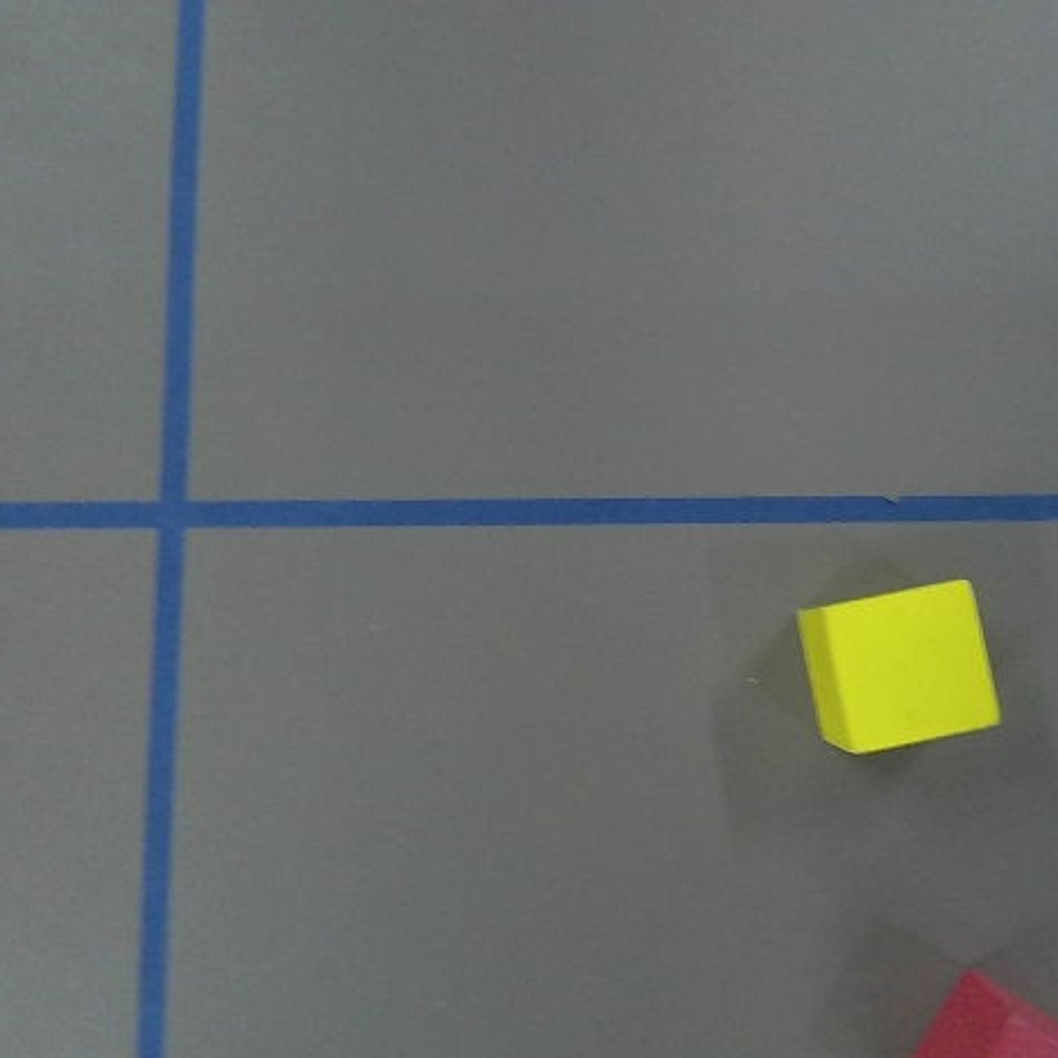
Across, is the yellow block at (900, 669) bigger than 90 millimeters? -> No.
